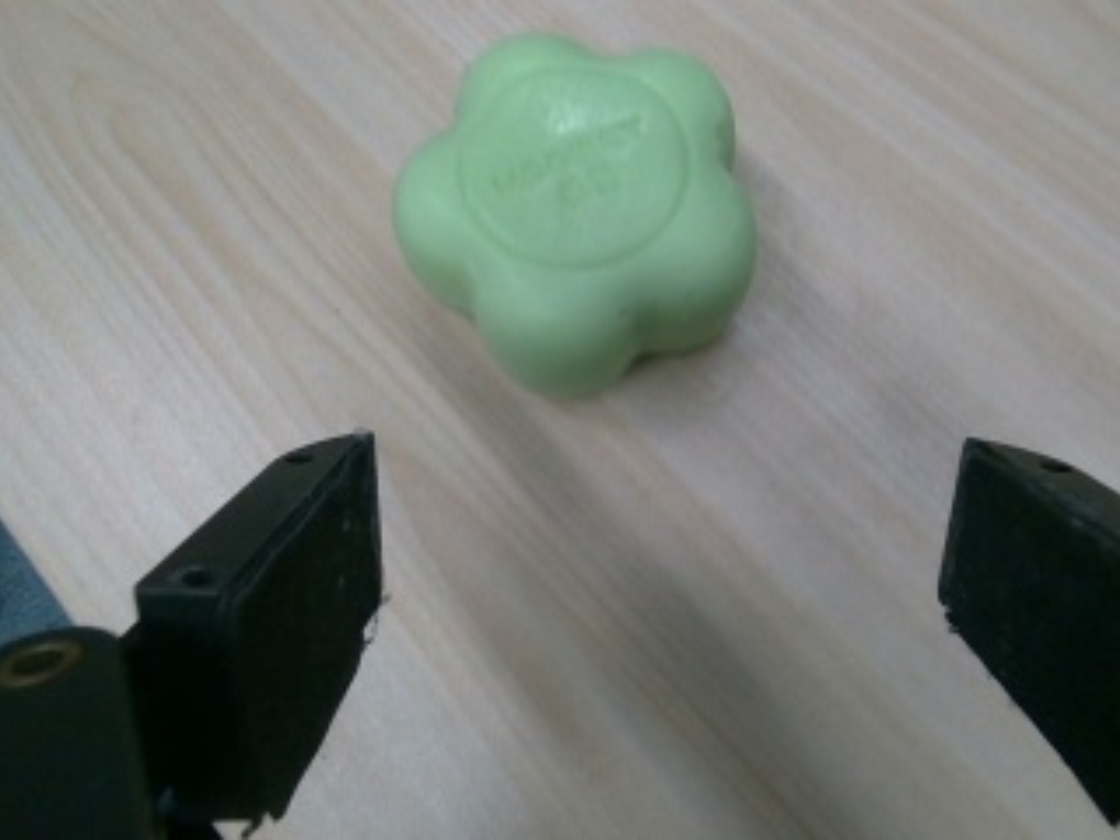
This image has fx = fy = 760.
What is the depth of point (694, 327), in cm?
13.5
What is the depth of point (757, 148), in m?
0.17
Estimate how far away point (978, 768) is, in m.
0.14
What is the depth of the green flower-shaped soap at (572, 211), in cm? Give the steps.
Physical size ≈ 5.8 cm
Opposite edges: (403, 245), (732, 179)
Apparent size = √((732 − 403)² + (245 − 179)²) = 336 px
Depth = focal length × physical size ÷ apparent size = 760 × 5.8 ÷ 336 = 13.1 cm
